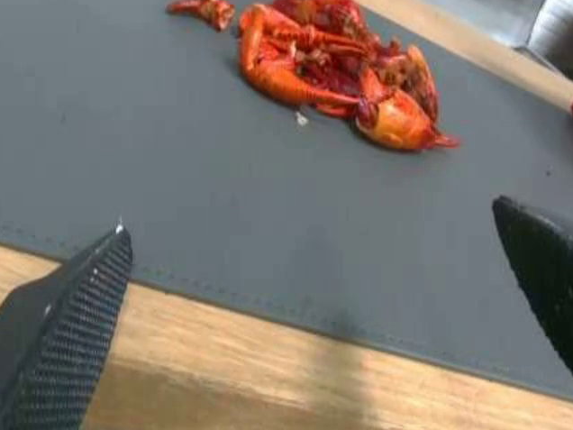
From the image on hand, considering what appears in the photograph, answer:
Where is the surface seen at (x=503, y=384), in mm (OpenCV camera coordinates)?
(75, 44, 155)

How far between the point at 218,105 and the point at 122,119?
0.05 m

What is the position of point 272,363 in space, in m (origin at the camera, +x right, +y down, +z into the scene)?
(-0.004, 0.030, 0.120)

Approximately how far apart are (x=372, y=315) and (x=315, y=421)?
0.04 metres

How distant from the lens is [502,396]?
0.491 ft

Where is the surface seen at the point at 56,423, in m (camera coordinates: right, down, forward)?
(-0.043, 0.029, 0.080)

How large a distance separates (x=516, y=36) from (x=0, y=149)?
10.590 ft

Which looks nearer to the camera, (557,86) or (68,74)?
(68,74)

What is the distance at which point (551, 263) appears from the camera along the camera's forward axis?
3.85 inches

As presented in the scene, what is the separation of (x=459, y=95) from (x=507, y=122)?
48 mm

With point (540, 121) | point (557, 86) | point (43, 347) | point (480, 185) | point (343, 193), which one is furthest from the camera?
point (557, 86)

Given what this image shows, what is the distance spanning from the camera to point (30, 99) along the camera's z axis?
14.7 centimetres

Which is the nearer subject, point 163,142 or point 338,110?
point 163,142

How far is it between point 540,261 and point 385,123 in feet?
0.46

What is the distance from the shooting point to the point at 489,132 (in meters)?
0.35

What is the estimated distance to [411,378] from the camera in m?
0.14

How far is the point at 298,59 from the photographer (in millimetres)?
256

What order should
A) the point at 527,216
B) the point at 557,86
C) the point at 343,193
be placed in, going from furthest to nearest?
the point at 557,86 → the point at 343,193 → the point at 527,216

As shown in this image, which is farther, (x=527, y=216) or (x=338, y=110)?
(x=338, y=110)

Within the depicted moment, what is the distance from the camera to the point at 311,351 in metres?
0.13

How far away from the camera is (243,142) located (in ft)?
0.61

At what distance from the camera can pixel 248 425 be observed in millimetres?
116

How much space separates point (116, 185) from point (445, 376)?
116mm
